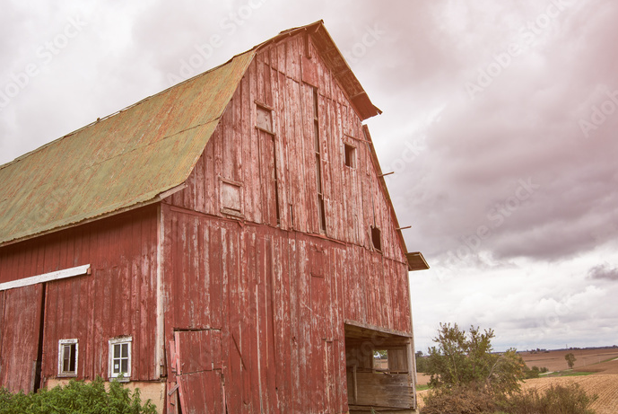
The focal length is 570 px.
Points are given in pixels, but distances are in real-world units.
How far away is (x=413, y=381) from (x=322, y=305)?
5.06 meters

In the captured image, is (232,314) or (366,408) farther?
(366,408)

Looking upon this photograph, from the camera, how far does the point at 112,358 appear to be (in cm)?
1238

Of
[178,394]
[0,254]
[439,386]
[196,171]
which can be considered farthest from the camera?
[439,386]

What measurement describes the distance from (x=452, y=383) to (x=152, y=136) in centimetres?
2314

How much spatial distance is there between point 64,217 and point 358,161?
987cm

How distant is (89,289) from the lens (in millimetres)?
13350

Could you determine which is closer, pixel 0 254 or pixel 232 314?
pixel 232 314

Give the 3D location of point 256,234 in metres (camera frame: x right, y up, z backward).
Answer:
(-1.35, -0.71, -14.55)

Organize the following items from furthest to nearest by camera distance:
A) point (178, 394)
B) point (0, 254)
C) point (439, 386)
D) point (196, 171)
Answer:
point (439, 386) > point (0, 254) > point (196, 171) > point (178, 394)

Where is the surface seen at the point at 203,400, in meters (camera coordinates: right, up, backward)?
(-2.21, -4.04, -11.63)

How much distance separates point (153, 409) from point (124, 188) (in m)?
5.58

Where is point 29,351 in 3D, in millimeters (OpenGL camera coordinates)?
(-7231, -3729, -14154)

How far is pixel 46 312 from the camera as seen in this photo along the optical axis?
46.7 ft

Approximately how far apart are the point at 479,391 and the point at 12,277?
24210 mm

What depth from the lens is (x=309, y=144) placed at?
57.7 ft

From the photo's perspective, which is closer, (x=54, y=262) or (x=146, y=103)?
(x=54, y=262)

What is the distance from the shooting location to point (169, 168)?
13358 mm

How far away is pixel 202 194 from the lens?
1325cm

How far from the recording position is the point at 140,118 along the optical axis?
1771cm

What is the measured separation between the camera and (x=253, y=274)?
1408cm

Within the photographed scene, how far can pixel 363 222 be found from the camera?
19208 mm

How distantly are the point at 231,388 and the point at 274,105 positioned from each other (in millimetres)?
8093
